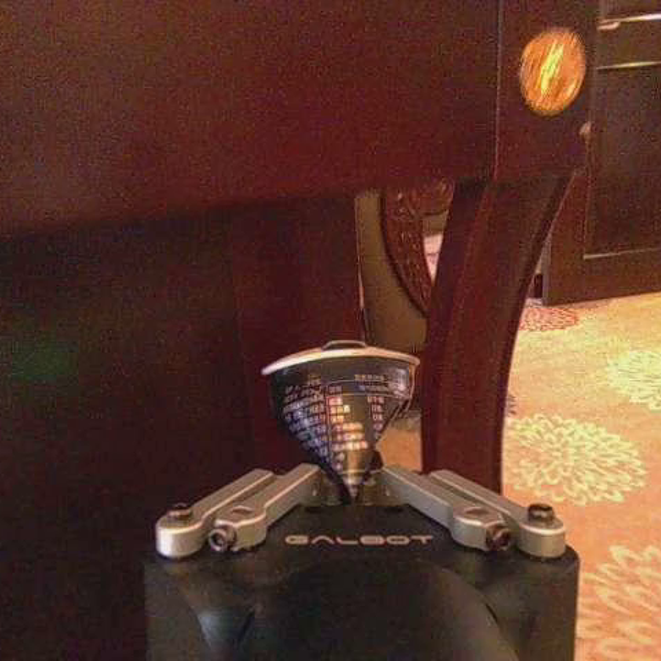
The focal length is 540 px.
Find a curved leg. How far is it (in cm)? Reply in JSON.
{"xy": [500, 221], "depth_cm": 36.7}
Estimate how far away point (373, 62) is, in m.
0.279
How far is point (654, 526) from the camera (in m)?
0.926
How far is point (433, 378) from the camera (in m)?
0.448
